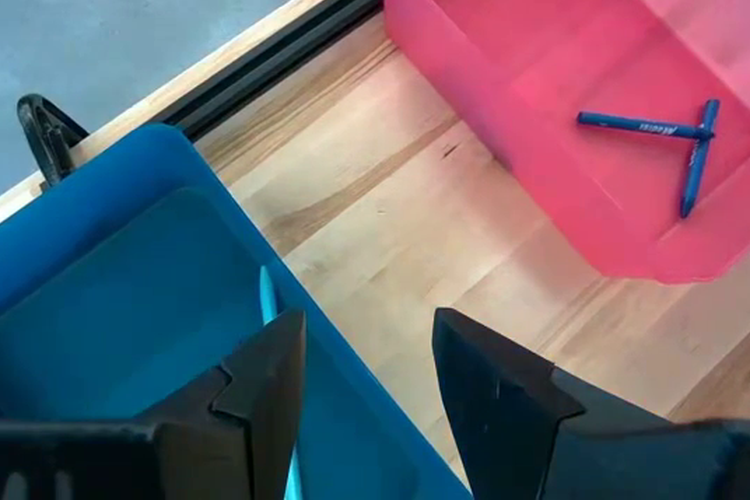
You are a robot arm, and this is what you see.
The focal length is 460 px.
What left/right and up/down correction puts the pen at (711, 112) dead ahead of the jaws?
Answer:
9.8 inches to the right / 1.6 inches up
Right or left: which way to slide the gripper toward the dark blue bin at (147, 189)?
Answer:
Left
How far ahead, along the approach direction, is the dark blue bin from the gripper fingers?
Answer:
6.6 inches
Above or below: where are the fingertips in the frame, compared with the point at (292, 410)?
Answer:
Above
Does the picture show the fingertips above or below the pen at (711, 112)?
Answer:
Below
